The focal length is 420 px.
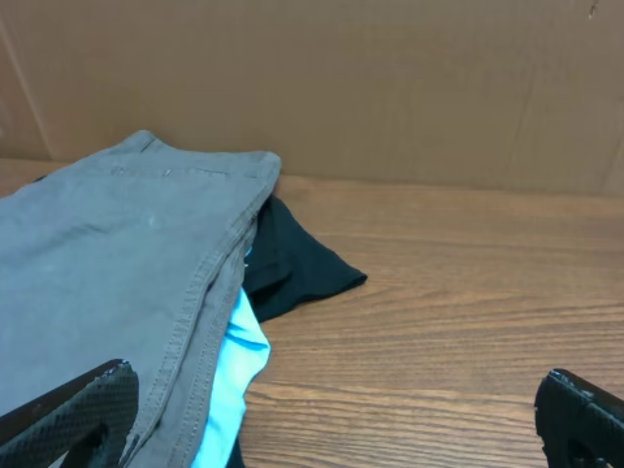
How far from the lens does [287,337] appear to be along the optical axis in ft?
1.11

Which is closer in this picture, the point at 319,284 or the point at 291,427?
the point at 291,427

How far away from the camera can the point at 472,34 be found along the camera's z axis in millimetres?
496

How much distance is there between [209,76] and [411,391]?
461 millimetres

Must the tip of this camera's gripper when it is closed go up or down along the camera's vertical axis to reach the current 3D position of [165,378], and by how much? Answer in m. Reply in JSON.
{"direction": "down", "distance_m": 0.052}

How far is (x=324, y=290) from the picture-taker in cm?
38.5

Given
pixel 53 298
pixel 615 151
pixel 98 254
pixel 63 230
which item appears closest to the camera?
pixel 53 298

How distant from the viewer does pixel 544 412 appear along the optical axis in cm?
9.0

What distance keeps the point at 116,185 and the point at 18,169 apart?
0.26 metres

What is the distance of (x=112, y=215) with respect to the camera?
409 millimetres

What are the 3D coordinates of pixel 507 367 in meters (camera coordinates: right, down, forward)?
(0.150, 0.102, 0.313)

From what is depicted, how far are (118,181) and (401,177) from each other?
14.43 inches

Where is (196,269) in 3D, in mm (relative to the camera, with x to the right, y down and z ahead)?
(-84, 26, 318)

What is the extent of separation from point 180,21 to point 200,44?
34 millimetres

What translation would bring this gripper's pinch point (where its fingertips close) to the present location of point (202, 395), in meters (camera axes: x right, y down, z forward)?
(-0.072, 0.064, 0.165)

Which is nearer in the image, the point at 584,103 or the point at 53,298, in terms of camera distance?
the point at 53,298

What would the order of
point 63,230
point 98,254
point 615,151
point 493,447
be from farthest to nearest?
point 615,151
point 63,230
point 98,254
point 493,447

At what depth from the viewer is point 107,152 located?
1.793ft

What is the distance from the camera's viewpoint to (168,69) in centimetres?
56.1

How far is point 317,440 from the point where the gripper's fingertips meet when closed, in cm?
19.2

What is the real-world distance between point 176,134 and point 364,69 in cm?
27.7

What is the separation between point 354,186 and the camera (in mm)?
599

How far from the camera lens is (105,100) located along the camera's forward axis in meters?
0.59

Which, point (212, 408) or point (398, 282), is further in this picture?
point (398, 282)

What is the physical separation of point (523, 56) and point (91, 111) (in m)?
0.58

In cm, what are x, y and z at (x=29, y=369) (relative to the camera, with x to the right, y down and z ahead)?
(-17.1, 8.2, 26.5)

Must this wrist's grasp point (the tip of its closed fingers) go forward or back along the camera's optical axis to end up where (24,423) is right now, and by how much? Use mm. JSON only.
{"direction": "back", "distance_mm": 28}
